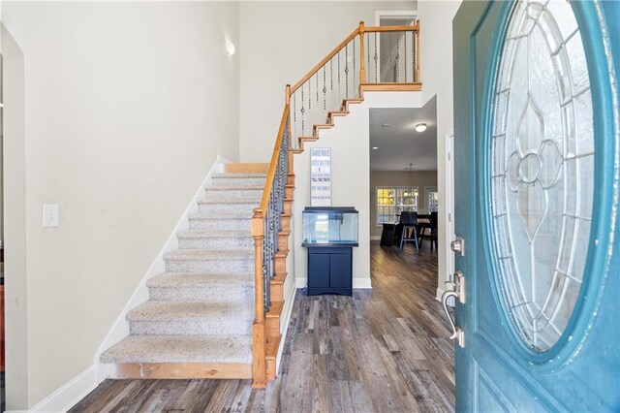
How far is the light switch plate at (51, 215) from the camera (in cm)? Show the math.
Edge pixels: (50, 203), (50, 227)
Physical size ≈ 13.3 cm
Apparent size = 227 - 203 = 24 px
Focal length ≈ 280 px
Distance = focal length * physical size / apparent size = 280 * 13.3 / 24 = 155.2 cm
